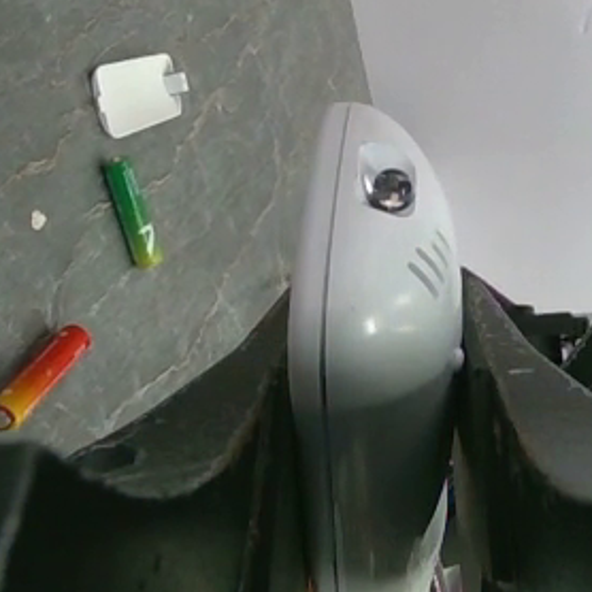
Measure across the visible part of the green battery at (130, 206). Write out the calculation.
Real size ≈ 4.2 cm
Edge pixels: (114, 161), (151, 265)
Size in the image = √((151 - 114)² + (265 - 161)²) = 110 px
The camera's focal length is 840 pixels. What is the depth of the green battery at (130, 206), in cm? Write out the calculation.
Depth = focal length × real size / size in the image = 840 × 4.2 / 110 = 32.1 cm
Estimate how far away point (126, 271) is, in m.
0.31
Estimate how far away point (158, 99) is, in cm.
35.2
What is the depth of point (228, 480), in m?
0.07
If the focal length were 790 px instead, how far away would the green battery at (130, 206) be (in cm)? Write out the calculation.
Depth = focal length × real size / size in the image = 790 × 4.2 / 110 = 30.2 cm
